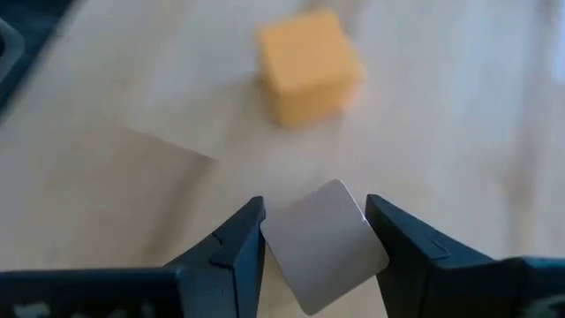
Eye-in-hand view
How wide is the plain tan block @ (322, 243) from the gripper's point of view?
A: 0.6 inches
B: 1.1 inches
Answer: B
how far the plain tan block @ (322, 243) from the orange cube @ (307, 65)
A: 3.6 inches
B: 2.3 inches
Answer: B
